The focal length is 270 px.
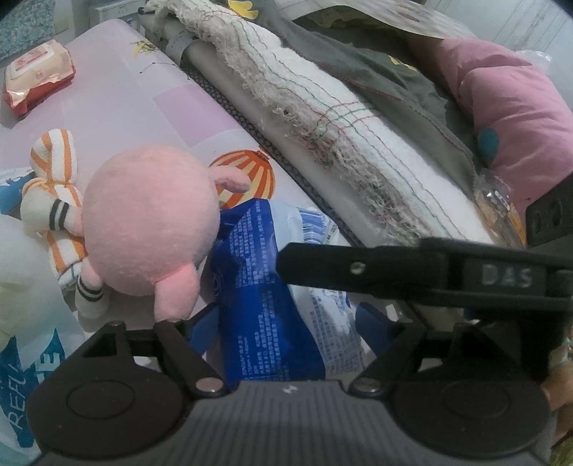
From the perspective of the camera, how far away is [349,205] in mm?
224

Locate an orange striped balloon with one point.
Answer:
(251, 176)

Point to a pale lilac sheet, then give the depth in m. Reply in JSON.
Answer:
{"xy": [118, 100], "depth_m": 0.221}

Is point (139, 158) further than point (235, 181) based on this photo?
No

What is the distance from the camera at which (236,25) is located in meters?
0.228

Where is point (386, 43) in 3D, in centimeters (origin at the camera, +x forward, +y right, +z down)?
(37.7, 18.4, -38.0)

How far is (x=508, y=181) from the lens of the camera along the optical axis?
0.240m

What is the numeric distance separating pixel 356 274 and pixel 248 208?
0.248 ft

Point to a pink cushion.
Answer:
(509, 108)

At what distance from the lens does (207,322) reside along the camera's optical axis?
0.120 m

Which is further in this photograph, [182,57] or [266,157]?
[182,57]

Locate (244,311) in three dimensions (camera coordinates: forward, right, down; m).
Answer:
(0.128, -0.022, 0.032)

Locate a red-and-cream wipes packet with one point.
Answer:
[38,77]

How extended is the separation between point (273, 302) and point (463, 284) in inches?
3.37

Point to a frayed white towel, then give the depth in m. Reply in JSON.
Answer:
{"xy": [322, 118], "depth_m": 0.218}

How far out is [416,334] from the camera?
0.088 meters

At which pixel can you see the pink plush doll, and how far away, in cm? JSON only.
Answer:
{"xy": [143, 229], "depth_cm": 10.9}

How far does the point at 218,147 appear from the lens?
0.219 m

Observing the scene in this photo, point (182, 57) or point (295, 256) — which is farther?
point (182, 57)

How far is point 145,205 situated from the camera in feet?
0.361

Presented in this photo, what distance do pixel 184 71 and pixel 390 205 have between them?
0.943ft

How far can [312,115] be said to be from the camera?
8.66 inches

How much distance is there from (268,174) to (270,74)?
0.113m
